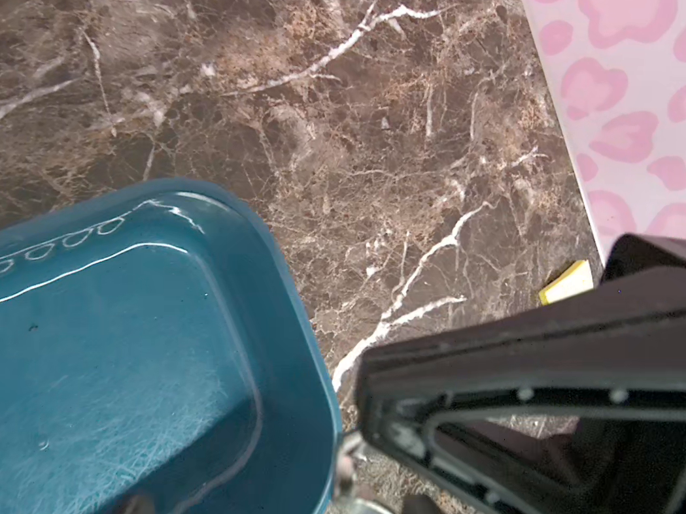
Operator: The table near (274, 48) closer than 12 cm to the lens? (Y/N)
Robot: N
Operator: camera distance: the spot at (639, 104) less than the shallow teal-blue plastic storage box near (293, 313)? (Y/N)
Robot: N
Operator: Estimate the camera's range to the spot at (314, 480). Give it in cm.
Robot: 21.4 cm
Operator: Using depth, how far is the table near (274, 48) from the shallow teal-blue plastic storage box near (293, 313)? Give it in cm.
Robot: 17.5 cm
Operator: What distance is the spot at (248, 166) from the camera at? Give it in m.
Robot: 0.269 m
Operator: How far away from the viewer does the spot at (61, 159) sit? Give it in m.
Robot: 0.204 m
